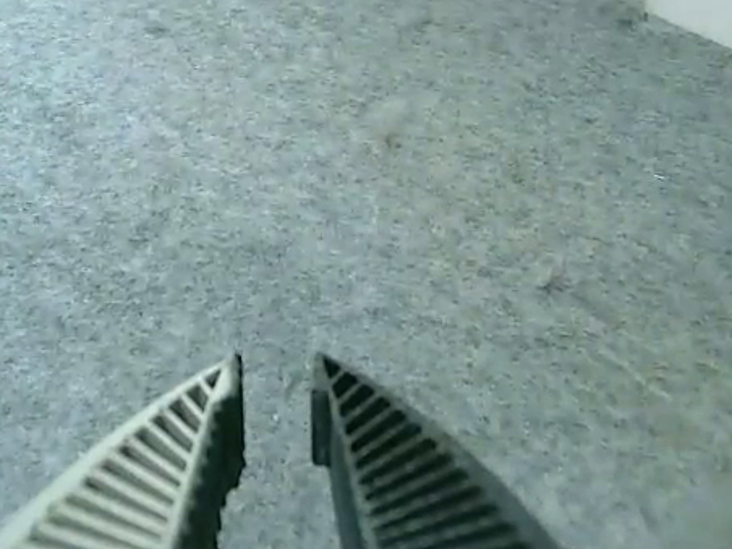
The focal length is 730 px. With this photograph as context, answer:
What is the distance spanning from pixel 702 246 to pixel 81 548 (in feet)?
0.854

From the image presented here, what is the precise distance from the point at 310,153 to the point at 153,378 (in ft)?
0.379

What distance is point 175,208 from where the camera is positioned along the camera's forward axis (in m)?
0.267

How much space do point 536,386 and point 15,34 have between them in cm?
26.6

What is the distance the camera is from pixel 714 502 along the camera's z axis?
0.224 m

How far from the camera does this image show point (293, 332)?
24.2 cm

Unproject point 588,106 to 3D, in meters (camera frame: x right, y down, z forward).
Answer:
(0.099, -0.075, 0.332)

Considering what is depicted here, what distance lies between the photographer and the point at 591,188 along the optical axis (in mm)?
299

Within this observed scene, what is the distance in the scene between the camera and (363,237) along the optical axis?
270mm

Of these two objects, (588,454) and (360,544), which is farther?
(588,454)

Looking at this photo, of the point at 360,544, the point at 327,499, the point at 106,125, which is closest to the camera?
the point at 360,544

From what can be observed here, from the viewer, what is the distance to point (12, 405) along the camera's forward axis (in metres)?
0.213

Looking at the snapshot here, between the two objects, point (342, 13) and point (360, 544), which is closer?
point (360, 544)

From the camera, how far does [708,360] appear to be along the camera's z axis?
254 millimetres

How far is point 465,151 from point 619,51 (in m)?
0.116

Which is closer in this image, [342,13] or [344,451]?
[344,451]

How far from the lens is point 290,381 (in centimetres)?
23.1

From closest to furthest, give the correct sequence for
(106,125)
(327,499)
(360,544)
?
(360,544) < (327,499) < (106,125)

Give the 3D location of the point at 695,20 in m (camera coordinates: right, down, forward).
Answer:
(0.167, -0.129, 0.381)

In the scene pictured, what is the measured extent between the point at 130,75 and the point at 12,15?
70mm

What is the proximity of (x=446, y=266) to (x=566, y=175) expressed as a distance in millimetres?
73

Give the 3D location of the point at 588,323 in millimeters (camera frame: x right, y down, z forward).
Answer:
(76, 17, 258)

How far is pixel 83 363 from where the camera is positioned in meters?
0.224
